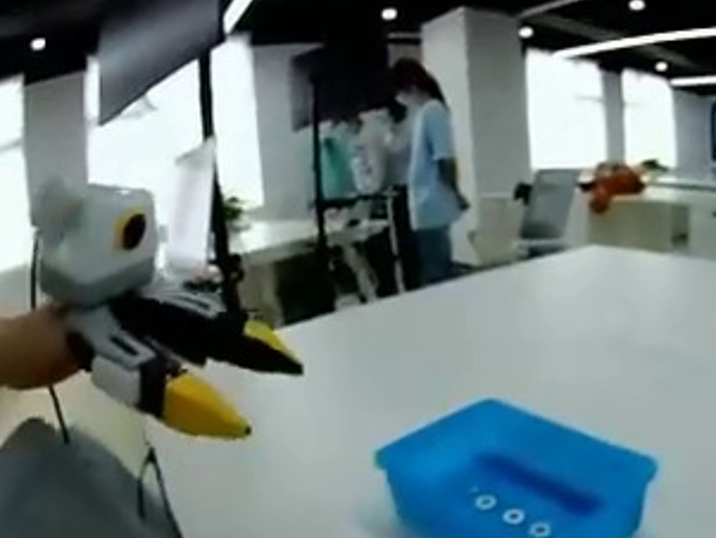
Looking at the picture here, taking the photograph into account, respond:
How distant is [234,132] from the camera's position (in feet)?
14.239

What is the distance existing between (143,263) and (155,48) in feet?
2.464

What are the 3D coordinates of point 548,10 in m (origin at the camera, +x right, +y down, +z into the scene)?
(1.618, -2.537, 4.142)

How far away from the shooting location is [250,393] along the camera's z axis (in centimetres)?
63.2

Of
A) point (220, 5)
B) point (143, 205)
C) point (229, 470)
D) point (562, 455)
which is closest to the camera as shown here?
point (143, 205)

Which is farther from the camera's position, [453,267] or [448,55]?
[448,55]

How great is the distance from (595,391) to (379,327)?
0.400 m

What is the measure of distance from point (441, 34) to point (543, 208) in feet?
8.314

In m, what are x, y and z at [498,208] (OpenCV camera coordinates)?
(0.952, -0.428, 3.372)

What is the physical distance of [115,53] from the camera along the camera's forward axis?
1001 mm

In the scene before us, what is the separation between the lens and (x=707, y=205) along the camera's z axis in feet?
7.355

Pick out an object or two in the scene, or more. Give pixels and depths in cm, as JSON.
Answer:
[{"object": "washers", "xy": [514, 515], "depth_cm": 32.0}]

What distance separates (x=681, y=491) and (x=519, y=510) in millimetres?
130

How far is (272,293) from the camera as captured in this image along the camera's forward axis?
312.8 cm

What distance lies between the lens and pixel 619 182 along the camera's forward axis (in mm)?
2905

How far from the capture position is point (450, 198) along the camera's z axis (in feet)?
7.679

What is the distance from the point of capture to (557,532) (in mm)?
290

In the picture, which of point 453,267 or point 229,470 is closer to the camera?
point 229,470
